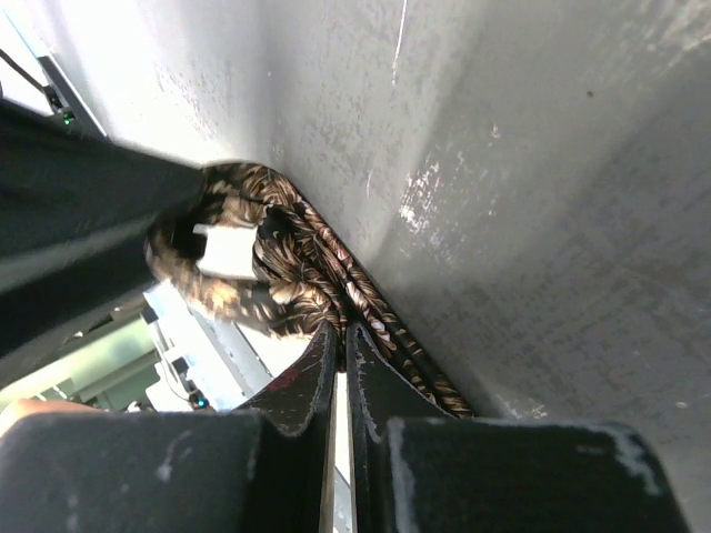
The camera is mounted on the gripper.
side shift to align with the fabric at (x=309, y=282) = Left by 1 cm.
